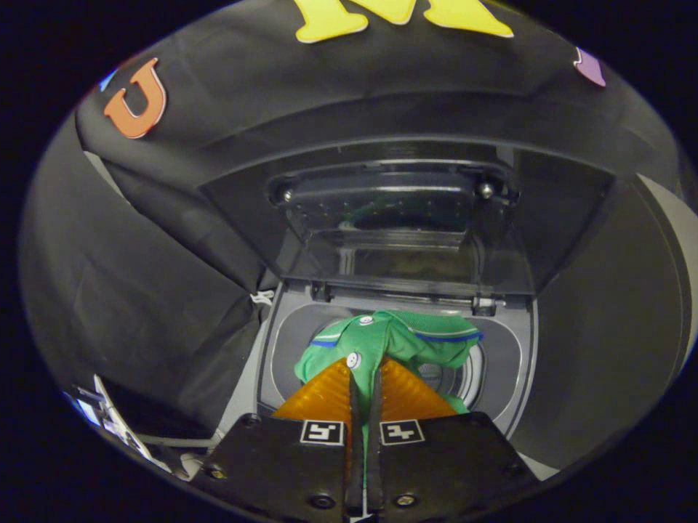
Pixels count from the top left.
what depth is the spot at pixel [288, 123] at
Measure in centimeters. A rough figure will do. 39 centimeters
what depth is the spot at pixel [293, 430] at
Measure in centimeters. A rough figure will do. 6 centimeters
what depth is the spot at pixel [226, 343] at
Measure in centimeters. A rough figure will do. 112 centimeters
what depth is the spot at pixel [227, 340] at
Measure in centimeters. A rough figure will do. 113 centimeters
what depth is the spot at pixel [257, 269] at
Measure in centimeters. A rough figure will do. 109 centimeters
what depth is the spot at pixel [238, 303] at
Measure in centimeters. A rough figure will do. 111 centimeters
